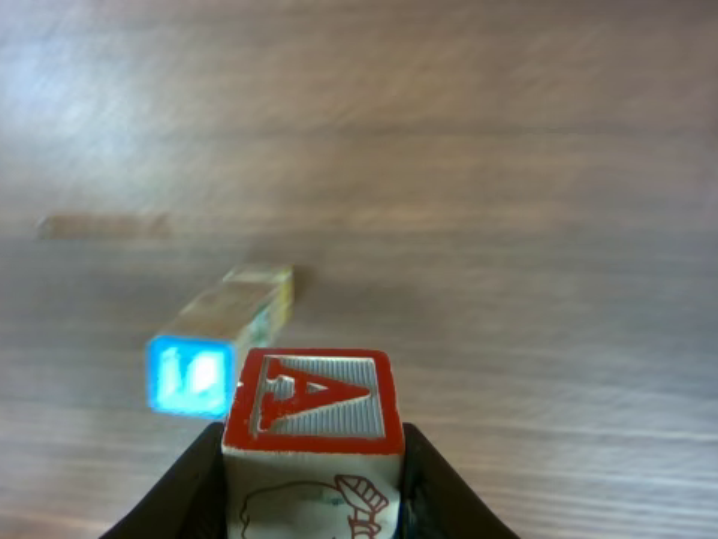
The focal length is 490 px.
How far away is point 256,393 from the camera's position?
92 mm

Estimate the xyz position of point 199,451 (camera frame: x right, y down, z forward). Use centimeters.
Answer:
(-2.6, 2.9, 7.6)

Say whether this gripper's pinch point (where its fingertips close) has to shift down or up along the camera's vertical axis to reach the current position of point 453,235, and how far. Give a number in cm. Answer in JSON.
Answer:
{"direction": "up", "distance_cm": 5.3}

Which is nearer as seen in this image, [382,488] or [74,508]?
[382,488]

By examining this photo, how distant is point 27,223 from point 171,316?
109 millimetres

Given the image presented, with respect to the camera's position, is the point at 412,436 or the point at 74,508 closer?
the point at 412,436

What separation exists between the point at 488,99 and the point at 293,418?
0.727 feet

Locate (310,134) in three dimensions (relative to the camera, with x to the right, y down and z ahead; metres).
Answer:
(-0.027, -0.075, 0.267)

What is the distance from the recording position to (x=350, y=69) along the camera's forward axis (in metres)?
0.257

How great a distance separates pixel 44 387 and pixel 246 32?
0.886 ft

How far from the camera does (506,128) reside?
0.857 ft

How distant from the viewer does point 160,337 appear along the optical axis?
0.560 ft

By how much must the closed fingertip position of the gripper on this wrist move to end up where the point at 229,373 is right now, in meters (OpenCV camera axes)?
(-0.038, 0.003, 0.077)

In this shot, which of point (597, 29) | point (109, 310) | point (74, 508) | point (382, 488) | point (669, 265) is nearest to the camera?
point (382, 488)

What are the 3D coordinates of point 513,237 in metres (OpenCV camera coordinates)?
(0.084, -0.018, 0.276)

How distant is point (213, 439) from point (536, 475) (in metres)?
0.286

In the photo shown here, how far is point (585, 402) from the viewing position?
0.298 metres

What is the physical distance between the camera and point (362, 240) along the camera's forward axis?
0.918 feet

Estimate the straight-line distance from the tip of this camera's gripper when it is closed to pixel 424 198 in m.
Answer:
0.198

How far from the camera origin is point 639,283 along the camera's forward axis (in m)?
0.278

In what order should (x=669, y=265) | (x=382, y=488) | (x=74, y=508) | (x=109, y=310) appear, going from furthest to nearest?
(x=74, y=508)
(x=109, y=310)
(x=669, y=265)
(x=382, y=488)

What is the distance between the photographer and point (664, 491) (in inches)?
12.23

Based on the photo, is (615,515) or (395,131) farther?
(615,515)

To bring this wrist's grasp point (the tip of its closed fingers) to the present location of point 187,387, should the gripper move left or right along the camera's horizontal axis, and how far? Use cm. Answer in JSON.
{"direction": "left", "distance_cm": 5.4}

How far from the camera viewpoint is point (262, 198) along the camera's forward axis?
0.277 metres

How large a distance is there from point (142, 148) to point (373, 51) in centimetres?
14.2

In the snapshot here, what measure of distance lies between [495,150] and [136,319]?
0.238m
